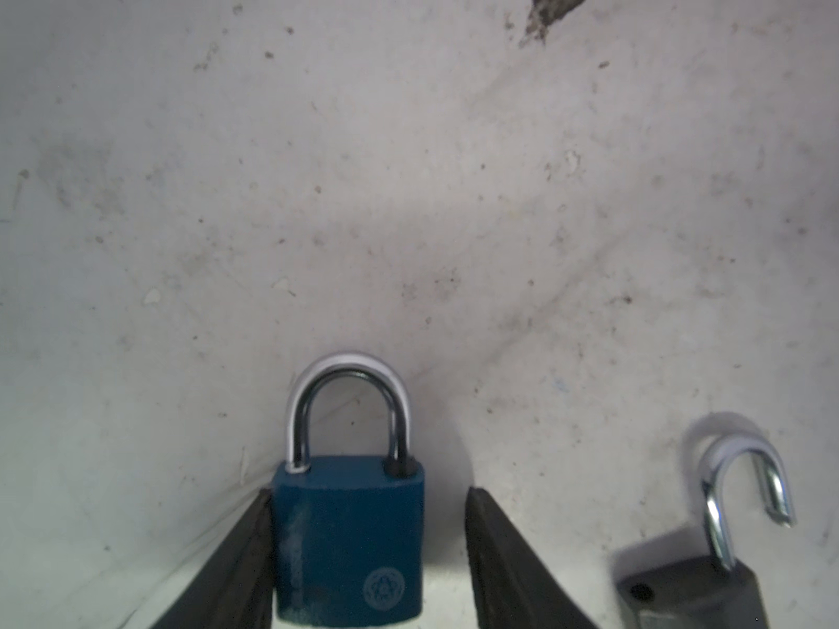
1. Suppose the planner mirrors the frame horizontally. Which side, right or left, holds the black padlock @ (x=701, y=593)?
Left
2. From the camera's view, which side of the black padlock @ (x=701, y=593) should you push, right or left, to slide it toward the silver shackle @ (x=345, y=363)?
Right
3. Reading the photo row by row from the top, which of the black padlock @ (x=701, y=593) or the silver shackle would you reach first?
The silver shackle
